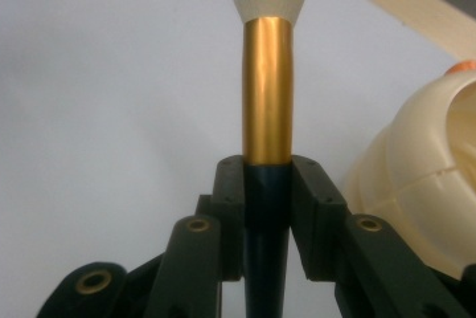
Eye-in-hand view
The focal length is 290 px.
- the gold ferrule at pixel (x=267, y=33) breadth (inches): 0.5
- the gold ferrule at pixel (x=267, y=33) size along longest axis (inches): 1.5
